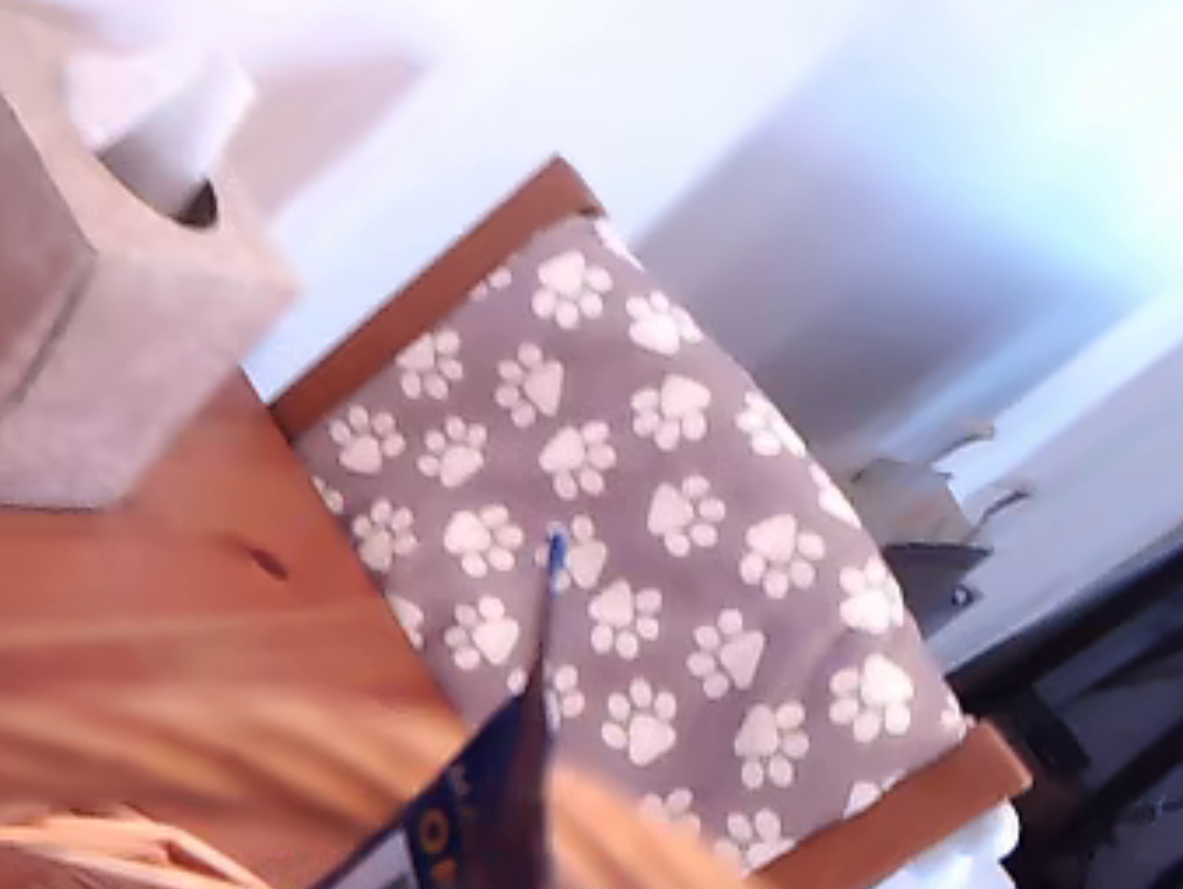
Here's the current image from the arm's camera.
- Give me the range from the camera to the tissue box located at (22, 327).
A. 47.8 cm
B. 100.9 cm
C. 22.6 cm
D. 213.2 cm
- A
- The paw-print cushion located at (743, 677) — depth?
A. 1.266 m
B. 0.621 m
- B
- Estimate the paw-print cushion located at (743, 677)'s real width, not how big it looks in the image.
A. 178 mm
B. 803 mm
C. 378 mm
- A
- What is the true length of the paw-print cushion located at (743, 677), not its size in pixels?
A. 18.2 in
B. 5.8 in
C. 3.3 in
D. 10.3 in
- D
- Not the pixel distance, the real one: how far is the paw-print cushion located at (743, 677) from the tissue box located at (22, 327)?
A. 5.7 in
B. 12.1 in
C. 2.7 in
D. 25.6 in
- B
